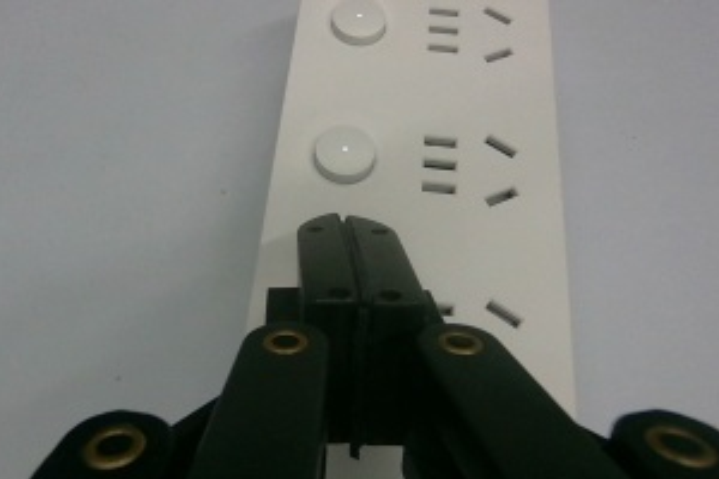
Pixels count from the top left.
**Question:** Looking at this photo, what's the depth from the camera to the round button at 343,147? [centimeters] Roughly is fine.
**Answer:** The camera is 13 centimeters from the round button at 343,147.

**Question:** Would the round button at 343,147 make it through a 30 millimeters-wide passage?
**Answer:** yes

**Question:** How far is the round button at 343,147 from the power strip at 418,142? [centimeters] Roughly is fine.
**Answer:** My estimate is 2 centimeters.

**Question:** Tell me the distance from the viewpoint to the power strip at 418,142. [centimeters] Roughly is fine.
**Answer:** 13 centimeters, roughly.

